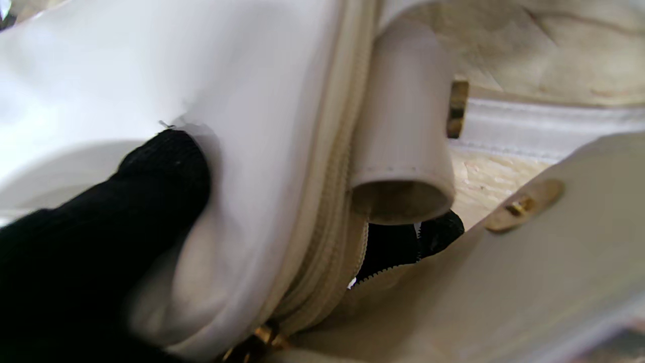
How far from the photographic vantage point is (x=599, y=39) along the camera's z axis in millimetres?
72

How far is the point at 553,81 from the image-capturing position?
0.299 feet

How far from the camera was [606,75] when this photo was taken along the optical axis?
8.1cm

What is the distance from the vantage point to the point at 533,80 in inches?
3.69

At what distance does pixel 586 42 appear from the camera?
0.246 feet

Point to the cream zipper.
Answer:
(328,211)
